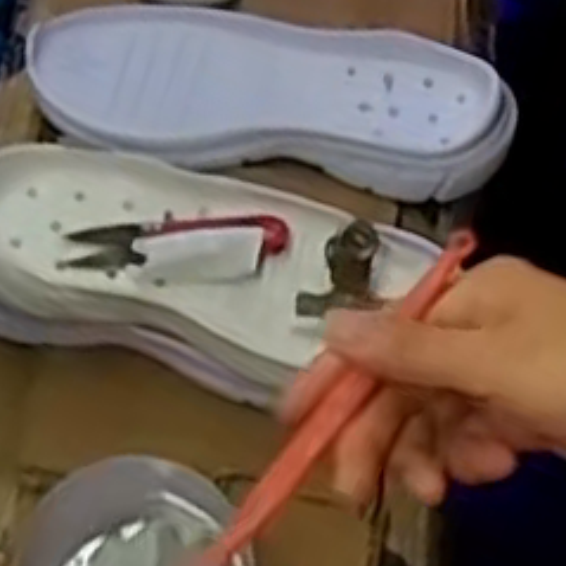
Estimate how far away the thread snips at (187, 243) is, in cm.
63.4
